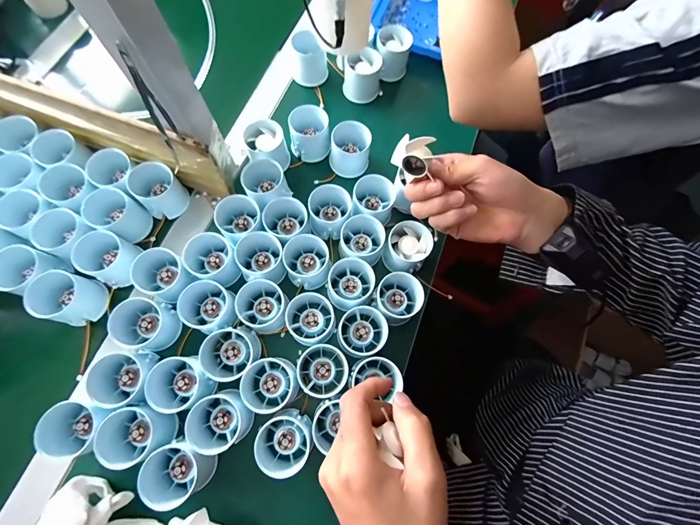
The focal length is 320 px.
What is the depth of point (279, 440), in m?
0.306
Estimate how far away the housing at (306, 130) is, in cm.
44.2
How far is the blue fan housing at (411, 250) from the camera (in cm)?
39.6
